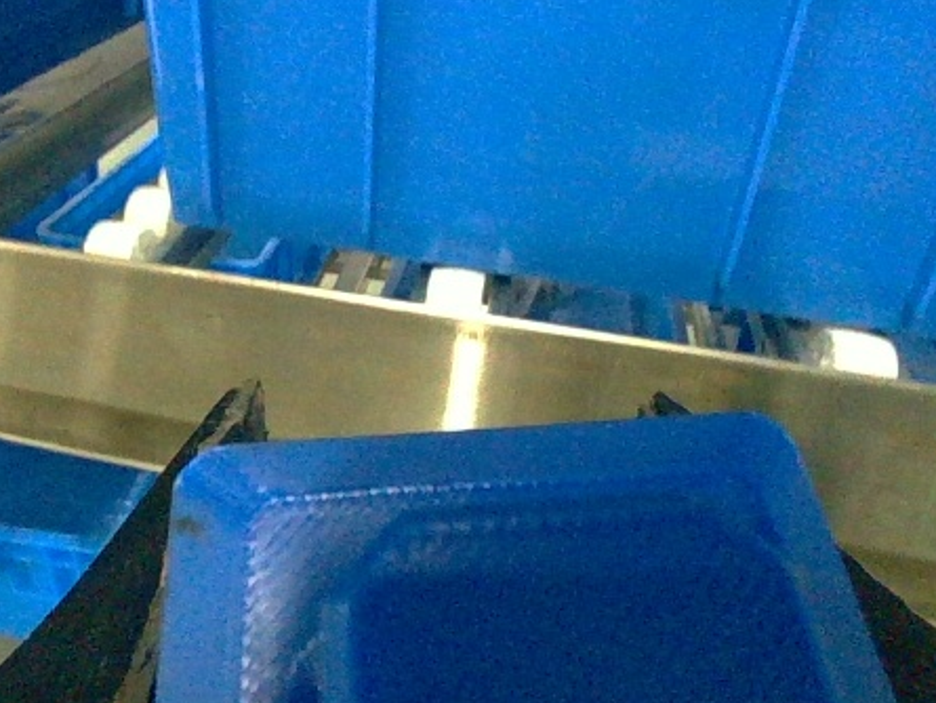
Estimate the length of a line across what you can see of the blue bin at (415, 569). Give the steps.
True size ≈ 4.9 cm
Edge pixels: (169, 569), (842, 569)
Size in the image = 842 − 169 = 673 px
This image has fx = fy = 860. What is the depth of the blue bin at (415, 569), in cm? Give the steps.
Depth = focal length × true size / size in the image = 860 × 4.9 / 673 = 6.3 cm
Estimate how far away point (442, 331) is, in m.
0.287
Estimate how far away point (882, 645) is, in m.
0.061
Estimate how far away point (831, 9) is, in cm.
26.2
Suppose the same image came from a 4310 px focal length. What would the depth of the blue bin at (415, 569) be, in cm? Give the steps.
Depth = focal length × true size / size in the image = 4310 × 4.9 / 673 = 31.4 cm
